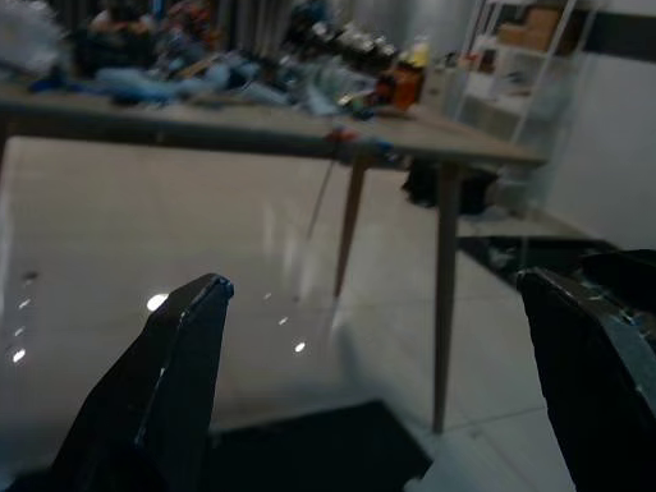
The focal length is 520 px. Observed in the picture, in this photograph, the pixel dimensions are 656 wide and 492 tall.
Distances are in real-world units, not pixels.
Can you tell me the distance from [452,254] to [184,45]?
0.757m

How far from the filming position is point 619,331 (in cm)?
8.0

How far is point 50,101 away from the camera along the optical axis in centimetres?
72.4

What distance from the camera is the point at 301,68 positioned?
45.83 inches

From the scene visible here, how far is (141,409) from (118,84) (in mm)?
908

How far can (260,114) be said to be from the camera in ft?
3.032

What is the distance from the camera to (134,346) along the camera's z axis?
8.2cm

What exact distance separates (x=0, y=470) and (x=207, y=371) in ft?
3.863

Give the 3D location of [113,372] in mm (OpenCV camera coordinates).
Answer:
(-32, 19, 78)

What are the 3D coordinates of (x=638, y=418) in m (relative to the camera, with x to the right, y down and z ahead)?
(0.042, 0.023, 0.071)

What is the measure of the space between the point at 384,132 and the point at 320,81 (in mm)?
210

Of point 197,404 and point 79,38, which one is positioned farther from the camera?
point 79,38

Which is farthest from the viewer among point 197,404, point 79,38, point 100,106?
point 79,38

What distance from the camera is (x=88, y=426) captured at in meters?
0.070

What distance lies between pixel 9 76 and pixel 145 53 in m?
0.282

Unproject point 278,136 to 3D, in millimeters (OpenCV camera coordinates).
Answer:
(-79, -178, 834)

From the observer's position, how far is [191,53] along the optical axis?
43.79 inches

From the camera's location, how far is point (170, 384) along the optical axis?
79mm

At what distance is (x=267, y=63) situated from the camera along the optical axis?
117.5cm

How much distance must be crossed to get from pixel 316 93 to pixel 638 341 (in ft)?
3.408

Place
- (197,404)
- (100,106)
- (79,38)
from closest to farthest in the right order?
(197,404)
(100,106)
(79,38)
